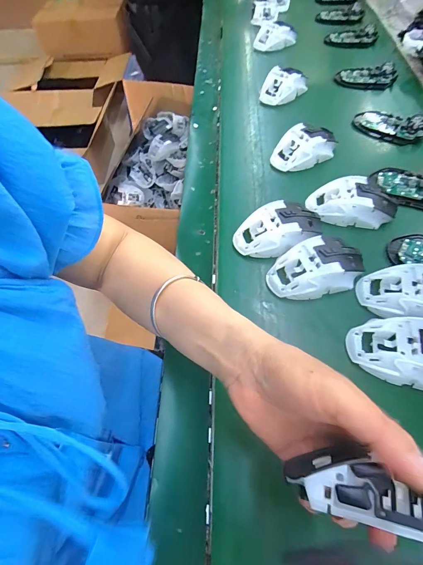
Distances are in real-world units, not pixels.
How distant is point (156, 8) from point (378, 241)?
3.734ft

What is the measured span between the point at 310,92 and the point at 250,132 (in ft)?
0.598

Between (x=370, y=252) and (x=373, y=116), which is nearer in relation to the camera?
(x=370, y=252)

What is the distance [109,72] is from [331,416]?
2193 mm

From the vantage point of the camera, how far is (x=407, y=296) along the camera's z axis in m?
0.319

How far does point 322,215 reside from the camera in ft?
1.350

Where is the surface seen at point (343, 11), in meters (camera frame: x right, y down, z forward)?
(0.331, -0.676, 0.755)

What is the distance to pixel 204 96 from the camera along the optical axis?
1.975 feet

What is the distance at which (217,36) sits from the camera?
0.736 meters

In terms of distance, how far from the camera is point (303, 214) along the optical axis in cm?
38.9

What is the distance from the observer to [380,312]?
0.334 m

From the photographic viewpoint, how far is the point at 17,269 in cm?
19.6

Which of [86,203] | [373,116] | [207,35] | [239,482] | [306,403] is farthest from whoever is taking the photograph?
[207,35]

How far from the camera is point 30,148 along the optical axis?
189mm

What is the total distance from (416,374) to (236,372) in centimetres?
19.5

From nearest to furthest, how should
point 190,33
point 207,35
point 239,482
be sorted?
point 239,482
point 207,35
point 190,33

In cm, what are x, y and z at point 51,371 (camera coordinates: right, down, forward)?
(-11.0, 6.1, 20.9)

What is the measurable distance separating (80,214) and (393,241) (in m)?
0.373

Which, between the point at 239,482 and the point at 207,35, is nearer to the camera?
the point at 239,482

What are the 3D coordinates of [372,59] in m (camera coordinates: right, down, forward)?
(0.331, -0.457, 0.620)

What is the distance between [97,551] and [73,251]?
0.209 meters

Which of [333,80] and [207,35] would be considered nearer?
[333,80]

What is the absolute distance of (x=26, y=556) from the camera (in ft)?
0.606
